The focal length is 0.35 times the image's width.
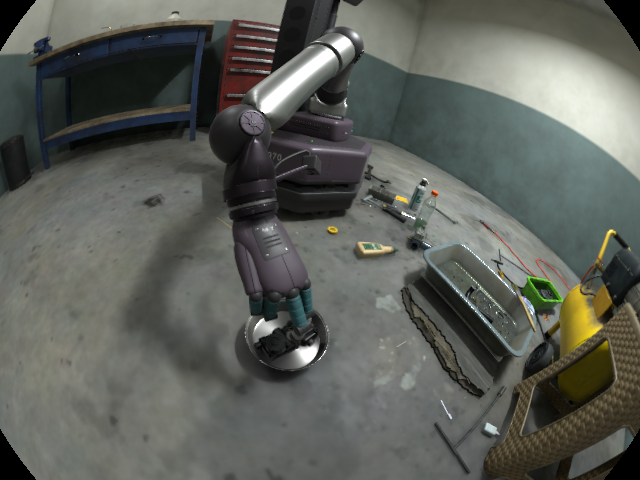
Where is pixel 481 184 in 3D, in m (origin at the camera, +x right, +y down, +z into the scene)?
(1.695, -0.583, 1.876)

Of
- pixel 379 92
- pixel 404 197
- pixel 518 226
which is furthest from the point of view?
pixel 379 92

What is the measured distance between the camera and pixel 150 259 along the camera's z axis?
0.465m

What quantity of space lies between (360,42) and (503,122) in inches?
87.32

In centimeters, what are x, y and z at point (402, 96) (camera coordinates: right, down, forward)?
(113.8, -197.9, 250.5)

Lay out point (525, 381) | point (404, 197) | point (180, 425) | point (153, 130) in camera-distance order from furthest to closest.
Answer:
point (153, 130) → point (404, 197) → point (525, 381) → point (180, 425)

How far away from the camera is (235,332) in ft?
1.265

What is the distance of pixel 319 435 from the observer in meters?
0.261

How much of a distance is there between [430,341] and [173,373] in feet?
1.750

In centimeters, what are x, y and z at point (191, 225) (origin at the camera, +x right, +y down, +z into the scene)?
(-39.4, -4.4, 60.9)

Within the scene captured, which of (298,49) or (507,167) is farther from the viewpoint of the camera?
(507,167)

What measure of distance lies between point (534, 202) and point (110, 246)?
110.10 inches

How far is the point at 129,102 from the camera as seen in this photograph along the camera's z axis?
48.55 inches

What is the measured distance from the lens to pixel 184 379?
11.07 inches

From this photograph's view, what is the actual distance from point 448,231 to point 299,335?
95.0 centimetres

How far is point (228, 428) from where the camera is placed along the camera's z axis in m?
0.239

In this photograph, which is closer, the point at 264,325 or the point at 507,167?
the point at 264,325

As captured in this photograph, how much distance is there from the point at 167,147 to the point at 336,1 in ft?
4.337

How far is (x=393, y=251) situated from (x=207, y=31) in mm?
1879

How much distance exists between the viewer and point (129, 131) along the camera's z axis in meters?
1.396

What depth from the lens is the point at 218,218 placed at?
0.660 metres

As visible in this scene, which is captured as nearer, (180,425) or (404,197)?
(180,425)

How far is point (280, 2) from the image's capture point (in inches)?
48.97
